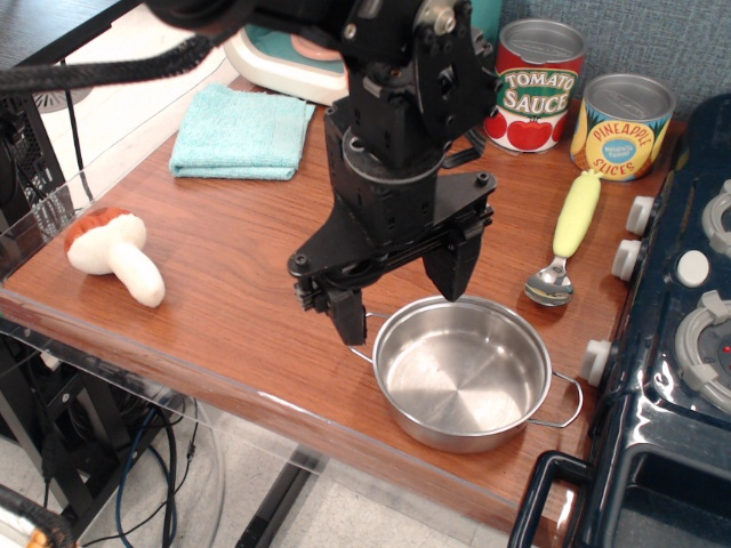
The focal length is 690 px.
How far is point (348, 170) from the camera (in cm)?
28.6
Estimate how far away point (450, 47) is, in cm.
21.7
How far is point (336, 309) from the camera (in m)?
0.304
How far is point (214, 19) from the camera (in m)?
0.162
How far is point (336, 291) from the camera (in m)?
0.298
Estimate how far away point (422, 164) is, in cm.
25.8
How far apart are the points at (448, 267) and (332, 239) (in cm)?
7.0
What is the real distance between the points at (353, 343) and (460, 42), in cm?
15.9
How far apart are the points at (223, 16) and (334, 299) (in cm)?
15.5
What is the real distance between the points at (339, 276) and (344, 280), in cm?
0.2
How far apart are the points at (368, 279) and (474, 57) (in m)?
0.118
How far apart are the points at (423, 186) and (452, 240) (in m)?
0.051
